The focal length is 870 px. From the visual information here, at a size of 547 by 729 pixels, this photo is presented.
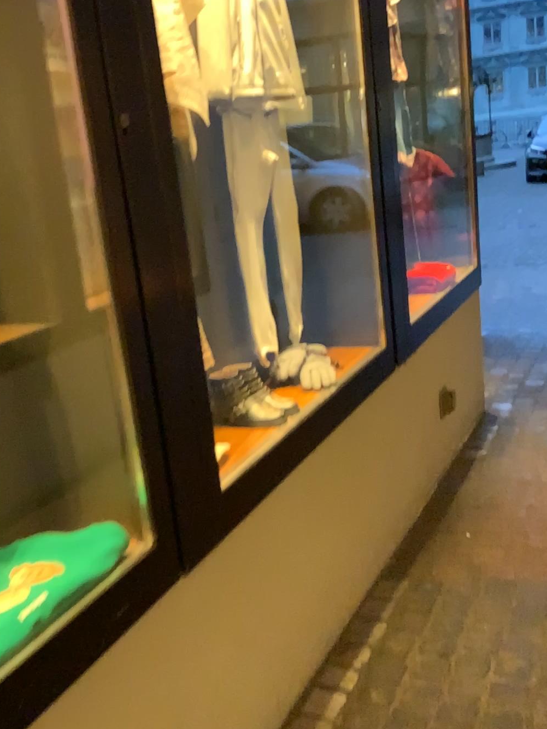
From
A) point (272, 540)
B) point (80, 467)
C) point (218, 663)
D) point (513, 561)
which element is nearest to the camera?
point (80, 467)

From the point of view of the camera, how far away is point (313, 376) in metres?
2.34

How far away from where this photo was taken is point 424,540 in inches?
114

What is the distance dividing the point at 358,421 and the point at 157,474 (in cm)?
101

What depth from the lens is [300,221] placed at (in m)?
2.63

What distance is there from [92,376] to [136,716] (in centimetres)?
58

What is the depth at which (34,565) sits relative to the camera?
54.2 inches

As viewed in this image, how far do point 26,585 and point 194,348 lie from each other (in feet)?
1.71

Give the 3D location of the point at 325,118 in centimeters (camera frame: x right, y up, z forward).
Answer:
(16, 73, 260)

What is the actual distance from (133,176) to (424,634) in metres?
1.47

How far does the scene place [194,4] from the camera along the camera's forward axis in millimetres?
2041

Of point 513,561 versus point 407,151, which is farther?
point 407,151

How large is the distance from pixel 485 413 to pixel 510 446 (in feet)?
1.31

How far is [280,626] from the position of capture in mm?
2051

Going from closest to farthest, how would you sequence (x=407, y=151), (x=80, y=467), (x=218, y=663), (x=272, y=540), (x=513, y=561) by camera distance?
(x=80, y=467) < (x=218, y=663) < (x=272, y=540) < (x=513, y=561) < (x=407, y=151)

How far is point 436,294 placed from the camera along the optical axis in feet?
10.4

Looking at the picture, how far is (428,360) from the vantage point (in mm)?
3154

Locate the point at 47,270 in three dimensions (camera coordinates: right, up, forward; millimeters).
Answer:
(-403, 168, 1555)

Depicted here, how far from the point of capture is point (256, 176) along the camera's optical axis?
2.37 metres

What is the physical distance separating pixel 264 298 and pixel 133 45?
112 centimetres

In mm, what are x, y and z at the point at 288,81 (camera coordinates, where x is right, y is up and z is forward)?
(43, 790, 2433)

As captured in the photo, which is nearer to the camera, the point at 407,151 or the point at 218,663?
the point at 218,663
